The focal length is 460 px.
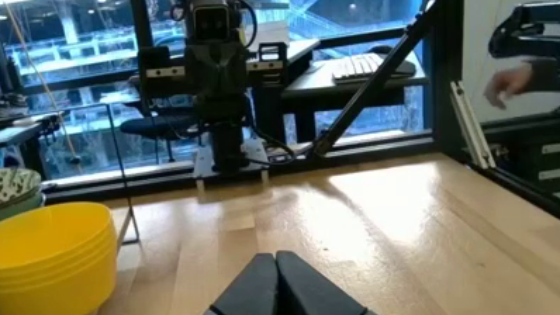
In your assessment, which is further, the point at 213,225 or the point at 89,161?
the point at 89,161

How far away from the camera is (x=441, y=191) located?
2.191 feet

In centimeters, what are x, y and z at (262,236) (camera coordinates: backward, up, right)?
(-57.5, -10.2, -2.3)

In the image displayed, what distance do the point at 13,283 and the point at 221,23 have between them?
40.6 cm

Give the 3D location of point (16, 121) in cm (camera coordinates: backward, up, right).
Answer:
(-208.4, 17.6, -127.2)

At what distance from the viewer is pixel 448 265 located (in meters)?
0.48

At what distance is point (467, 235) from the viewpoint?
53.5 centimetres

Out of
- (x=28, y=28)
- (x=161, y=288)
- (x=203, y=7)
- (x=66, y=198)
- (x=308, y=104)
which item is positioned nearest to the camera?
(x=161, y=288)

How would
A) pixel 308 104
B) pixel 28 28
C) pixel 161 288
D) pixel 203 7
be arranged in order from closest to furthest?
pixel 161 288 < pixel 203 7 < pixel 308 104 < pixel 28 28

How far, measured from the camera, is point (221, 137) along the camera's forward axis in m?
0.76

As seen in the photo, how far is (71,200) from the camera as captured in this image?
0.75 m

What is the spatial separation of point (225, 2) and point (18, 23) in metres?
2.88

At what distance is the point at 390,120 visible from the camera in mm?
1064

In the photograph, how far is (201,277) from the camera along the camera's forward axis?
489mm

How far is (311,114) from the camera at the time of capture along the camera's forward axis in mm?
1229

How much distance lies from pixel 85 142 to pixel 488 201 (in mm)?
2952

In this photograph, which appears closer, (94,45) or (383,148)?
(383,148)

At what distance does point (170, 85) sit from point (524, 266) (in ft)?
1.48

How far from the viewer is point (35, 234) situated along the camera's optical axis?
1.262 ft

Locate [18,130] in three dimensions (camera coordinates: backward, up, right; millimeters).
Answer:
(-1949, 127, -1177)

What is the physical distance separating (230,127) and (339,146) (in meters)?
0.21

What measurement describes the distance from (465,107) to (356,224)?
0.973 ft

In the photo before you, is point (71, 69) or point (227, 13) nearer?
point (227, 13)
